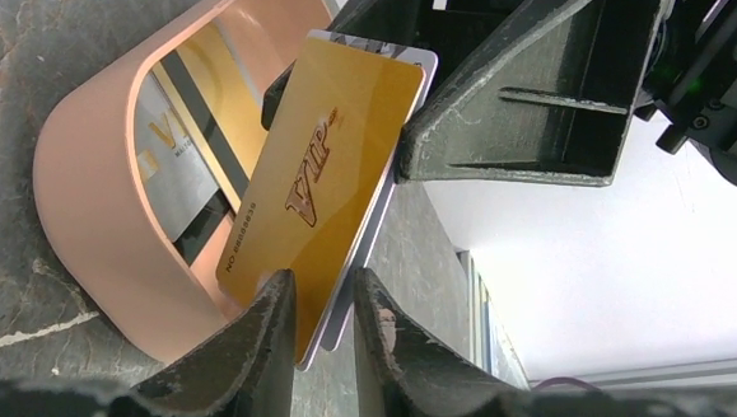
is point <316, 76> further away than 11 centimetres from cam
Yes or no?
yes
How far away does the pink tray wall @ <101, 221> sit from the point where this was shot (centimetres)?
13.2 centimetres
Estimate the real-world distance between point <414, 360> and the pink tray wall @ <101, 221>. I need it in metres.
0.089 metres
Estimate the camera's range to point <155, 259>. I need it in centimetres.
13.2 centimetres
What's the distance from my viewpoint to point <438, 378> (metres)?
0.076 metres
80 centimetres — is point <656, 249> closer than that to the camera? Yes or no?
yes
